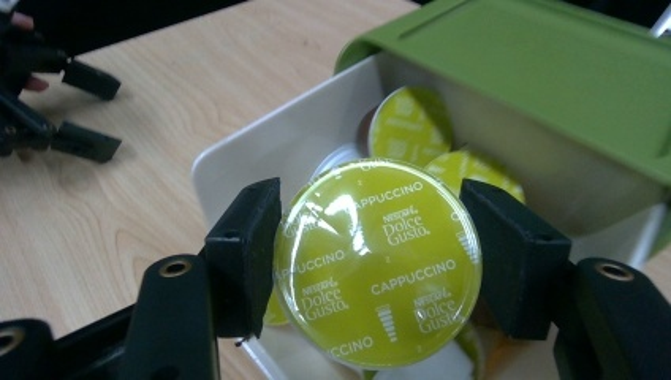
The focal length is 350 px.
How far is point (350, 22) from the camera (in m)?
0.462
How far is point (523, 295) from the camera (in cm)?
7.0
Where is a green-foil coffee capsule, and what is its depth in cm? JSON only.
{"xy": [379, 262], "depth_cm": 7.3}
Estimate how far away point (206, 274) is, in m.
0.064
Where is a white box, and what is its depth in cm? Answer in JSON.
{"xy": [261, 149], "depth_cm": 15.5}
